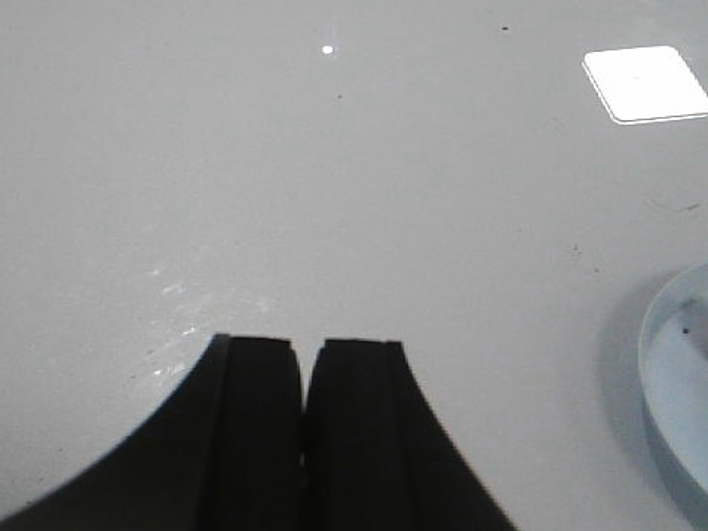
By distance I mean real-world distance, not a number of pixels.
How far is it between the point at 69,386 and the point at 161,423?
35.2 cm

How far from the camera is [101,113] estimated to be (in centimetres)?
54.6

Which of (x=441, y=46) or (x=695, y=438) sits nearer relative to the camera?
(x=695, y=438)

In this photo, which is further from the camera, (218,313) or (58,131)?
(58,131)

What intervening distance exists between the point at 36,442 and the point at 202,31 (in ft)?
1.221

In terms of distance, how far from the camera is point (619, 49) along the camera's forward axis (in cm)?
60.7

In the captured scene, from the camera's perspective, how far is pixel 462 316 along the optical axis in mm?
445

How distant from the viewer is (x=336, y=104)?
1.832 feet

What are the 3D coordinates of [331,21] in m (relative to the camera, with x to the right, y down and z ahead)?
(-0.019, -0.212, 0.623)

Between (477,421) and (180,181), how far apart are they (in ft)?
0.844

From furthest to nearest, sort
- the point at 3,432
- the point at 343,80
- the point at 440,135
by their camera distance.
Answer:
the point at 343,80 > the point at 440,135 > the point at 3,432

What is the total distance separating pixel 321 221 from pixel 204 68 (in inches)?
7.47

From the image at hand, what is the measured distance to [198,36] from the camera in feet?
1.989

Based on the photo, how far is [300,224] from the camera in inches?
19.10

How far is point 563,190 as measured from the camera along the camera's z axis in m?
0.510

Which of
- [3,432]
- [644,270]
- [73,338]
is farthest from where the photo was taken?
[644,270]

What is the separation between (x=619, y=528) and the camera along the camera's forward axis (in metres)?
0.375

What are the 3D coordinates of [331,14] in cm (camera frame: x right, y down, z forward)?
(-1.9, -22.1, 63.0)

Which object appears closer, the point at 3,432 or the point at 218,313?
the point at 3,432

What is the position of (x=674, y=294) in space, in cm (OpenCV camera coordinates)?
(18.8, 1.6, 44.6)

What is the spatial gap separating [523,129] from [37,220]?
1.156ft

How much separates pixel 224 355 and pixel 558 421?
33.2cm

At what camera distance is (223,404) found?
0.314 feet
